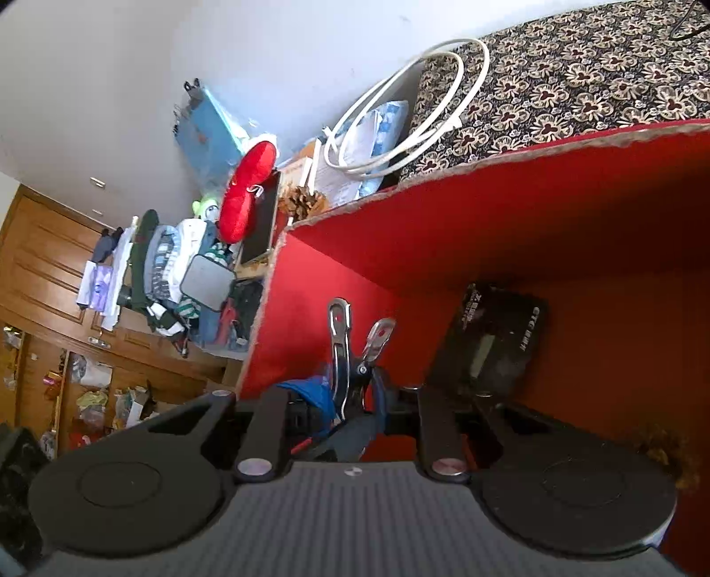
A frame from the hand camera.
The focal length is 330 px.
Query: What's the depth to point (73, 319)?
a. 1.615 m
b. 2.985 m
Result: a.
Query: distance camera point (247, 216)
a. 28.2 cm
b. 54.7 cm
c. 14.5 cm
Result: b.
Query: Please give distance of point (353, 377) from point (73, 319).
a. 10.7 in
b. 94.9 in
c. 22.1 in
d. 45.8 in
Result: b.
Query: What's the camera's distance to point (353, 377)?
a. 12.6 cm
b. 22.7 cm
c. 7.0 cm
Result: a.
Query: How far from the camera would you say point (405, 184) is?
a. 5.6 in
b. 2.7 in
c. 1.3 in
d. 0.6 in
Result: a.
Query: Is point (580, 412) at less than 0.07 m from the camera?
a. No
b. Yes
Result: a.
